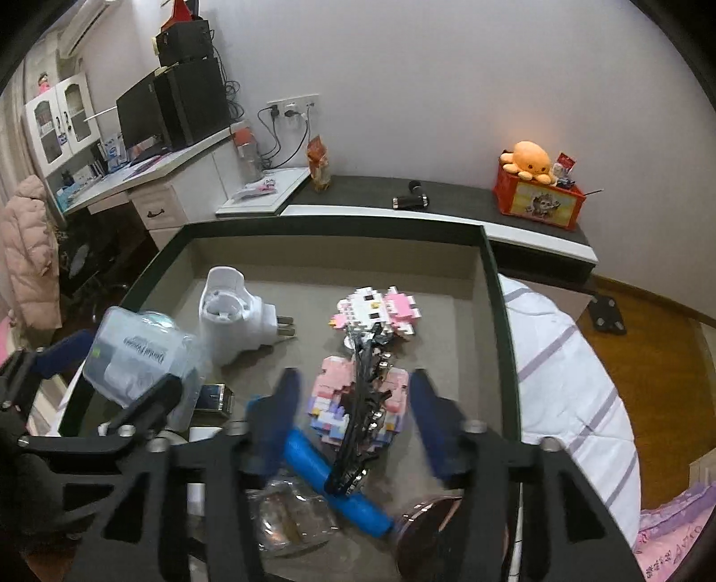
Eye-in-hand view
Q1. pixel (211, 392) vs pixel (277, 446), which is further away
A1. Pixel (211, 392)

Q2. pixel (145, 156) vs pixel (428, 495), which is further away
A2. Pixel (145, 156)

Q3. pixel (486, 437) vs pixel (451, 207), which is further away
A3. Pixel (451, 207)

